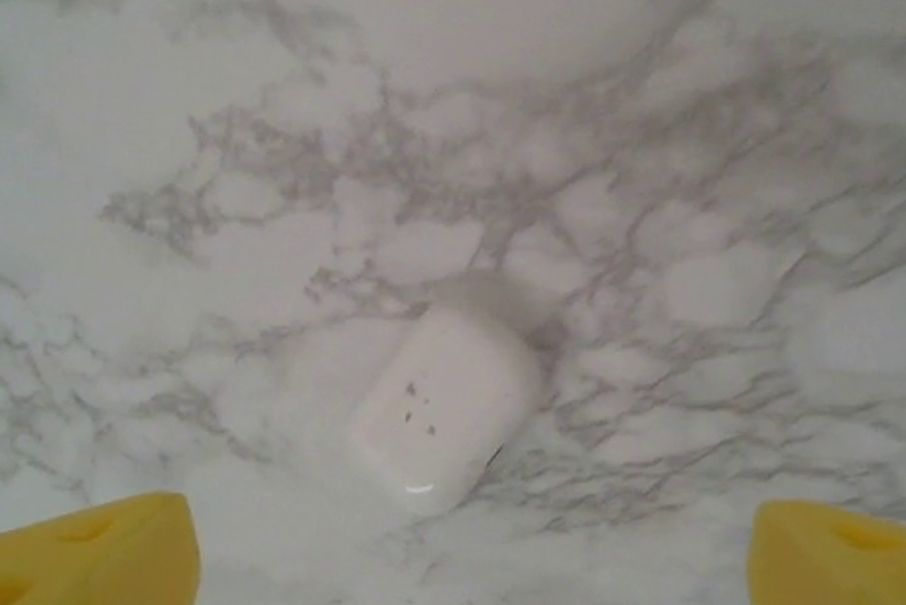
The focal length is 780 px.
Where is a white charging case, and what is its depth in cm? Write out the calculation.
Position in the image: (440, 406)
Edge pixels: (380, 483), (508, 325)
Size in the image = sqrt((508 - 380)^2 + (483 - 325)^2) = 203 px
Actual size ≈ 5.8 cm
Distance = focal length * actual size / size in the image = 780 * 5.8 / 203 = 22.3 cm
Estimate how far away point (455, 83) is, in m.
0.28
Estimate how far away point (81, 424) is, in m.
0.30
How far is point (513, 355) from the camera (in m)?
0.22
